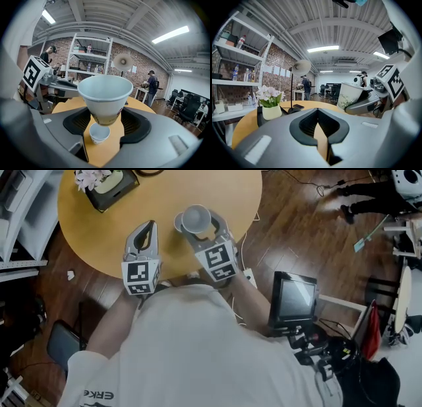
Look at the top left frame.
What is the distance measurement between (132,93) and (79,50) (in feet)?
7.97

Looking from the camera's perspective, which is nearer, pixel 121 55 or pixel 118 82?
pixel 118 82

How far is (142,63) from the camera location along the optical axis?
183.9 cm

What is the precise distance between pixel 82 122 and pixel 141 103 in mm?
776

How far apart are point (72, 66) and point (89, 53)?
35.31 inches

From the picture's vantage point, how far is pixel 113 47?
1583 mm

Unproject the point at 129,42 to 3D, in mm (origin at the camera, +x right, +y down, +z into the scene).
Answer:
(962, -1697, 1602)

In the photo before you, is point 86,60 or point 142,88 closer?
point 86,60

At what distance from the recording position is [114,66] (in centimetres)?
172.5

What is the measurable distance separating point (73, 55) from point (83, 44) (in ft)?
1.88

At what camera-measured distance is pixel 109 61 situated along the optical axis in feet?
5.48

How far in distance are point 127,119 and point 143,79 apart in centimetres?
258.0

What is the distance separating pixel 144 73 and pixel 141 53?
93.6cm

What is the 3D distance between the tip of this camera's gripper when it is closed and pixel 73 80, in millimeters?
1382

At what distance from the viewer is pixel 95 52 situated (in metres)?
1.53

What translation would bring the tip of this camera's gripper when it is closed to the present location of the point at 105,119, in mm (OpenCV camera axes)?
(7, 3, -41)

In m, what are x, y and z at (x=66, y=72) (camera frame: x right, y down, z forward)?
(-0.933, -0.245, 0.966)

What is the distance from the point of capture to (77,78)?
162.5 centimetres

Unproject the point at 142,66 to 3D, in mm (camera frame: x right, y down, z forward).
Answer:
(1619, -715, 1863)

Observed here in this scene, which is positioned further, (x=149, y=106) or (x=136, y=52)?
(x=136, y=52)

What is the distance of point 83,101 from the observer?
437 mm

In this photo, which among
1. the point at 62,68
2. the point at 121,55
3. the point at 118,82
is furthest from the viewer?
the point at 62,68

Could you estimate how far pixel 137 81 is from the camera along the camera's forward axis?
1.95m

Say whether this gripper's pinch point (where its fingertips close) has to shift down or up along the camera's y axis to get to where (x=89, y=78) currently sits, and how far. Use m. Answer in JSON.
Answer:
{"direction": "up", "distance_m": 0.060}

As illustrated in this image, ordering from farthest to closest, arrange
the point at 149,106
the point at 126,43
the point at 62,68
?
the point at 126,43
the point at 149,106
the point at 62,68

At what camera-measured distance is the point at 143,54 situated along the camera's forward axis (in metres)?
1.77

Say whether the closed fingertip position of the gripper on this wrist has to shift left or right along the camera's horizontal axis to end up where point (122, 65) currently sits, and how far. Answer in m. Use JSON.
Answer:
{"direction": "right", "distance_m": 0.148}
